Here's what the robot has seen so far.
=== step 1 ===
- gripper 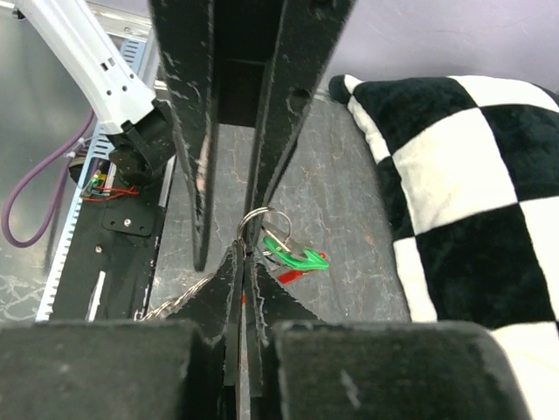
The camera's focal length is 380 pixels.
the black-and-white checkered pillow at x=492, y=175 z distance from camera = 532 millimeters
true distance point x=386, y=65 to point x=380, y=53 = 33 millimeters
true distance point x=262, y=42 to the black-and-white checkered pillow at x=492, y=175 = 496 millimeters
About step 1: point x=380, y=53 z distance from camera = 728 millimeters
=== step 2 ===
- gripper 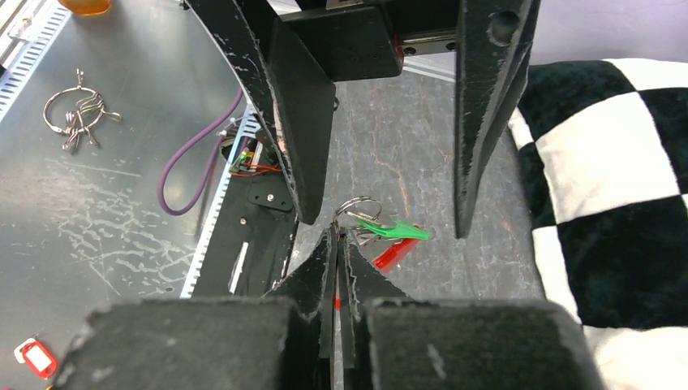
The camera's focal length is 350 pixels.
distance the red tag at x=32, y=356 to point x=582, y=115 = 783 millimeters
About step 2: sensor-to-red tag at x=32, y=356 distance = 417 millimeters
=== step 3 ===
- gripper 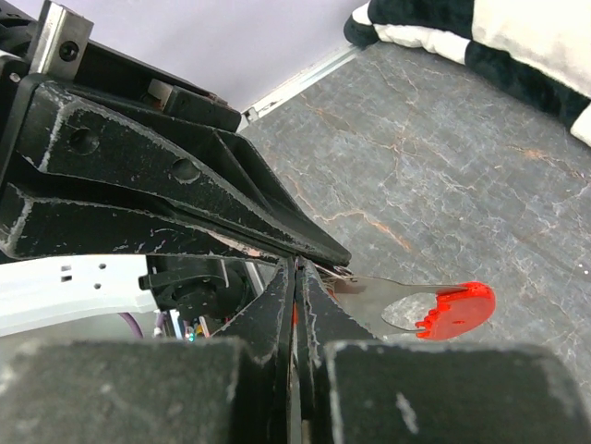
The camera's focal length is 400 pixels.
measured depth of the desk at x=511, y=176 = 425 millimeters
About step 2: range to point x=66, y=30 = 589 millimeters
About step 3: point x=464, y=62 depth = 465 millimeters
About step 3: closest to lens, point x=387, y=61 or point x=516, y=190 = point x=516, y=190
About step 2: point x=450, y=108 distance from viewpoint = 645 millimeters
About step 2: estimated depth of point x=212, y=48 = 616 millimeters
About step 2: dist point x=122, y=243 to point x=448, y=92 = 593 millimeters
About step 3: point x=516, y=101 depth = 455 millimeters
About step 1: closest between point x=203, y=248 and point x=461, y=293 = point x=203, y=248
